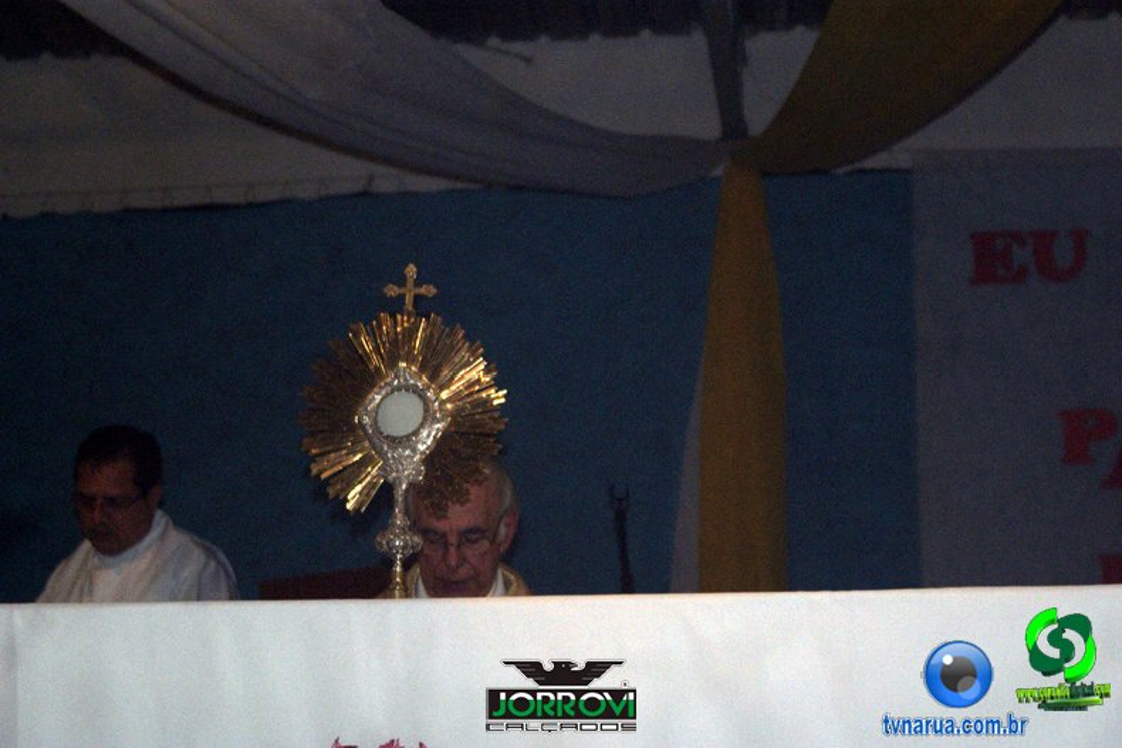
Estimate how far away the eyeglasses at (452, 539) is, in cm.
536.7
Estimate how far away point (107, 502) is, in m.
6.439
